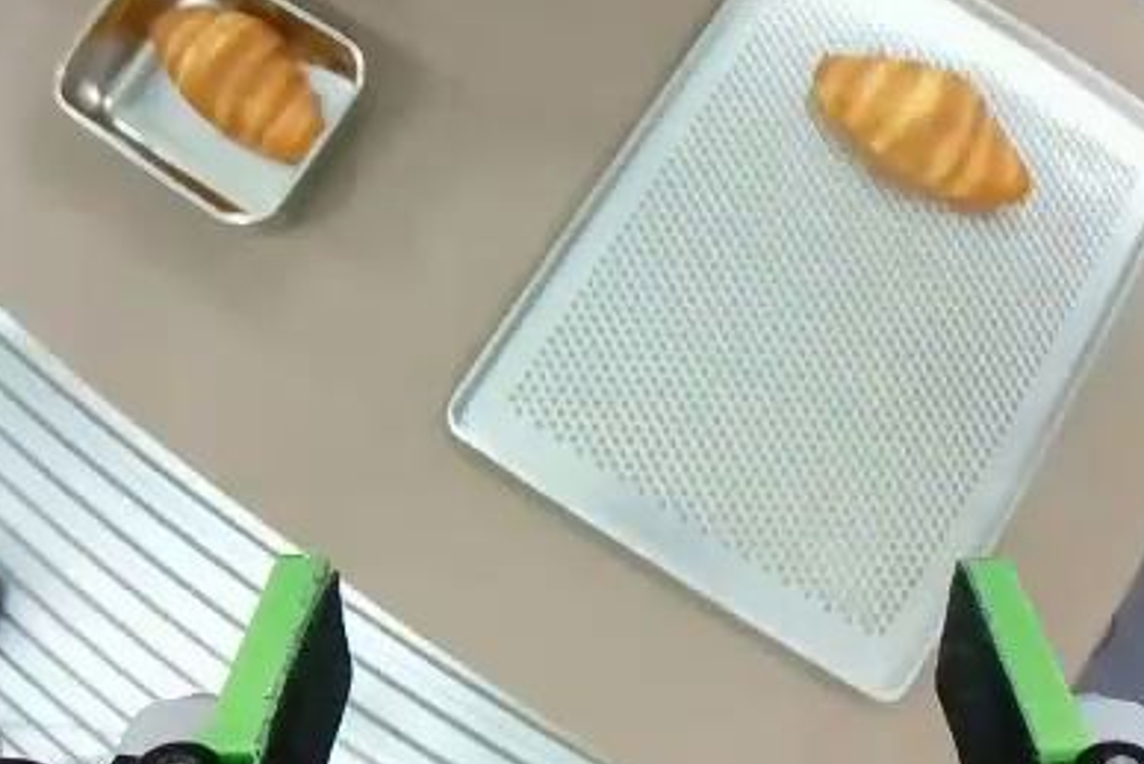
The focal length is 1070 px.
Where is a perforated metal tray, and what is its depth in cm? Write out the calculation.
Pixel: (788, 376)
Edge pixels: (619, 156), (1053, 430)
Span in pixels = √((1053 − 619)² + (430 − 156)²) = 513 px
Actual span ≈ 30.8 cm
Depth = focal length × actual span / span in pixels = 1070 × 30.8 / 513 = 64.2 cm
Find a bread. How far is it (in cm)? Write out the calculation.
Pixel: (924, 128)
Edge pixels: (815, 80), (1023, 169)
Span in pixels = √((1023 − 815)² + (169 − 80)²) = 226 px
Actual span ≈ 13.5 cm
Depth = focal length × actual span / span in pixels = 1070 × 13.5 / 226 = 63.9 cm
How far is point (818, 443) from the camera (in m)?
0.60
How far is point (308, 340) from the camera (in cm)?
61.2
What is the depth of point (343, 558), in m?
0.59
